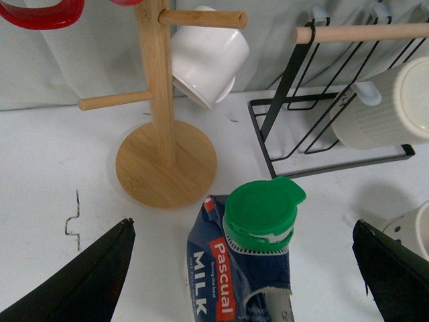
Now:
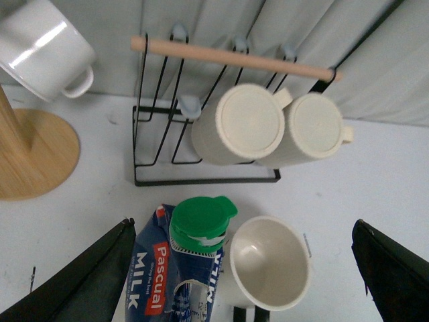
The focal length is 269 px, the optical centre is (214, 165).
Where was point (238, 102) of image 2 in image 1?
[415, 79]
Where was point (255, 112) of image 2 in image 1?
out of view
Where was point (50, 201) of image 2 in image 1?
hidden
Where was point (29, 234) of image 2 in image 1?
hidden
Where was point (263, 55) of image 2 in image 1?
[398, 21]
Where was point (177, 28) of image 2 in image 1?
[316, 10]
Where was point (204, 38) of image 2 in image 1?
[339, 16]
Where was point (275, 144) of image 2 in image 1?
out of view
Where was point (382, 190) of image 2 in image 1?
out of view
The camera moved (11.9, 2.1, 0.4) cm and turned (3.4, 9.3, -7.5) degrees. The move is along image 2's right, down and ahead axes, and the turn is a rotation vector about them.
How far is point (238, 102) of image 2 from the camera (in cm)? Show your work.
Same point in image 1: (415, 79)
Lens distortion: small
With the camera's turn undone = (415, 79) rotated by (-3.4, -9.3, 7.5) degrees = (359, 125)
Shift in x = 359 − 238 = 121 px
Pixels from centre = 359 − 214 = 145 px
Depth = (focal length × move right − pixels from centre × move ahead) ÷ shift = (269 × 11.9 − 145 × 0.4) ÷ 121 = (3201.1 − 58) ÷ 121 = 3143.1 ÷ 121 = 26.0 cm
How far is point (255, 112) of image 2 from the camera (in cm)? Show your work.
Same point in image 1: out of view, so can't triangulate
Estimated depth ≈ 26.0 cm
